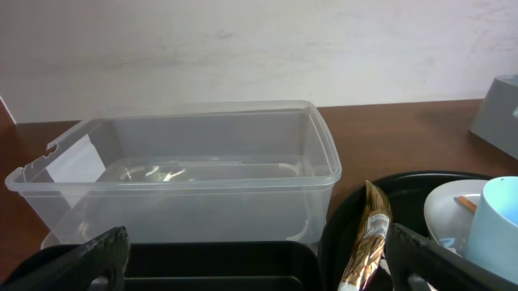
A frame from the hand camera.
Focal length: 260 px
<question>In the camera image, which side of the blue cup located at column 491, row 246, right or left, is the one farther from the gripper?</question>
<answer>Right</answer>
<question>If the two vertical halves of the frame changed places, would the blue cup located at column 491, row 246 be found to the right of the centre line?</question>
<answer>No</answer>
